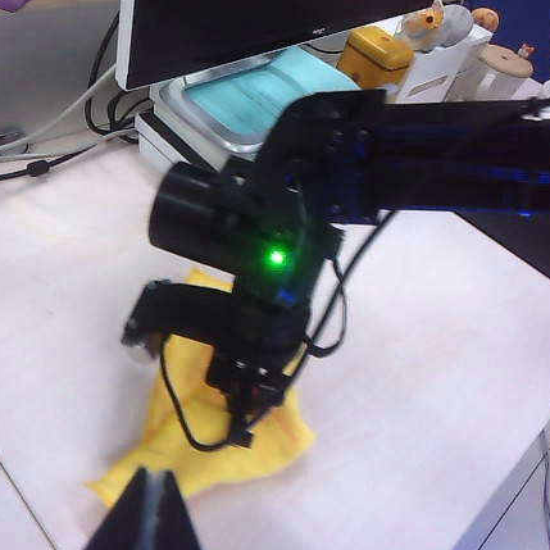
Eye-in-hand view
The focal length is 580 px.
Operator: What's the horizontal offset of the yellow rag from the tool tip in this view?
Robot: Should be 6.4 cm right.
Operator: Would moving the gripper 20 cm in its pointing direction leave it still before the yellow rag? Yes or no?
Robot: Yes
